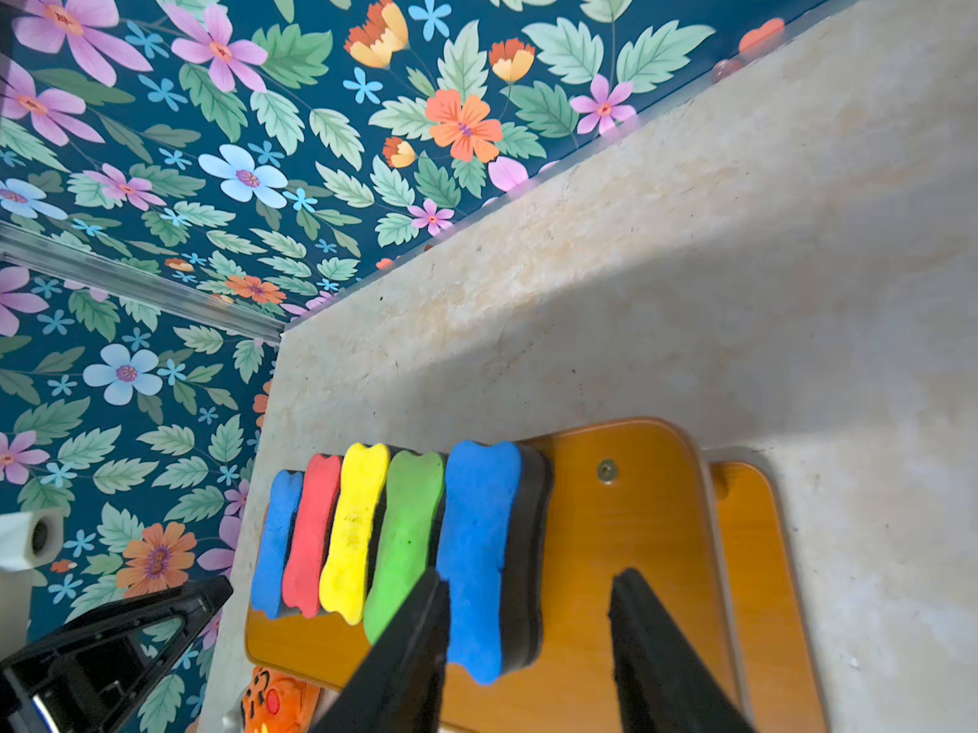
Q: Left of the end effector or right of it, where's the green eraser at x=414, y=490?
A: left
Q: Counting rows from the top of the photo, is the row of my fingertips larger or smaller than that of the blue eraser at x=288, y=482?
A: larger
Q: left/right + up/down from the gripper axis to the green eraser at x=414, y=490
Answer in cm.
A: 4.3 left / 3.5 down
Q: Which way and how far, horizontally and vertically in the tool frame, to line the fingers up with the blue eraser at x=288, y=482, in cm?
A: 13.6 left / 8.1 down
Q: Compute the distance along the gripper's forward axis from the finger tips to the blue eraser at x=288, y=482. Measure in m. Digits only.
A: 0.121
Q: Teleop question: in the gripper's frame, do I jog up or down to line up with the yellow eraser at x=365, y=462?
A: down
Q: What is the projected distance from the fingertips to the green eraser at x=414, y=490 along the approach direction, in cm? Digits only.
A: 6.7
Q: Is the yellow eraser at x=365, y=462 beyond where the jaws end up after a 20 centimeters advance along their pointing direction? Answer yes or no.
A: no
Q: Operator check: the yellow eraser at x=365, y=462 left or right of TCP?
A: left
